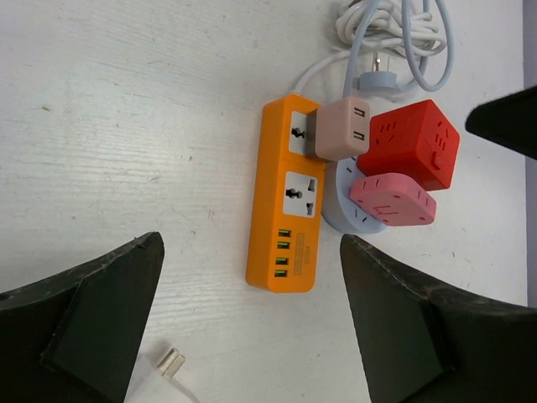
Input: On which side, left or right, of the fingers is the plug located at (338, 125)? Reply in plain English.
Output: Relative to my fingers, the plug located at (338, 125) is on my right.
Input: Measured only along the gripper's pointing direction, how far away from the fingertips is the plug located at (338, 125) (m)? Reply in plain English.
Output: The approach-axis offset between the TCP and the plug located at (338, 125) is 0.114 m.
